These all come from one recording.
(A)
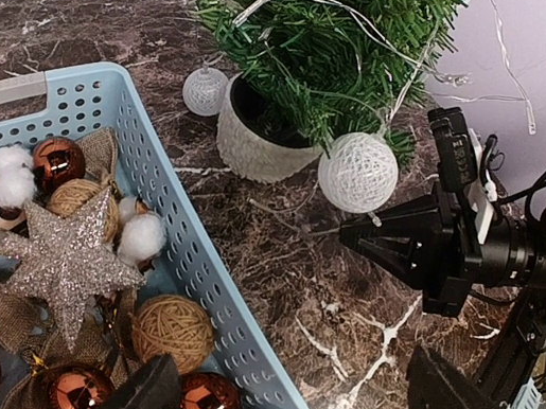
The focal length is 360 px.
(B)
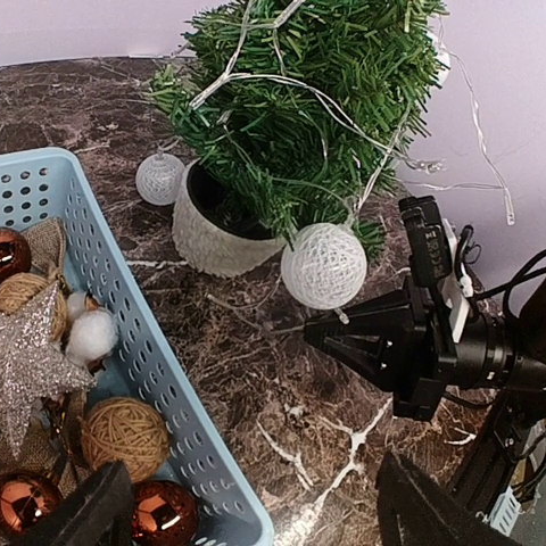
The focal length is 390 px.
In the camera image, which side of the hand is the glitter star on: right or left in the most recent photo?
Left.
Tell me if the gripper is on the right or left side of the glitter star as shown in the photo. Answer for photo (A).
Right.
